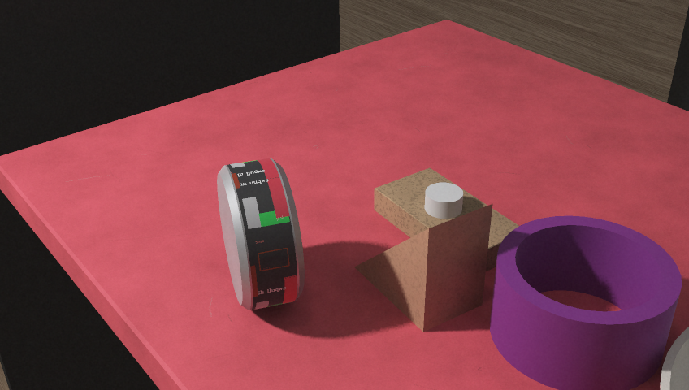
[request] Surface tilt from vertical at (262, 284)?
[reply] 6°.
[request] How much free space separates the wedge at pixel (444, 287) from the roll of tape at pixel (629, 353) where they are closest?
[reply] 0.7 cm.
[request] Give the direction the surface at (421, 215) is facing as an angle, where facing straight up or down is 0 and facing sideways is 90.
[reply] 1°.
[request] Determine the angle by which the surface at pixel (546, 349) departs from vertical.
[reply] 0°.
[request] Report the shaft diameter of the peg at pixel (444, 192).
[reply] 2.5 cm.
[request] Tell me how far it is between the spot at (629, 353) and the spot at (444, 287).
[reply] 10.3 cm.
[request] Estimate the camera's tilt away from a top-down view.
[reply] 58°.
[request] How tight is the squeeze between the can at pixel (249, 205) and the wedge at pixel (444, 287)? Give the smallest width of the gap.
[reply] 4.3 cm.
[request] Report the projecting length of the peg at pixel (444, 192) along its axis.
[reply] 1.3 cm.
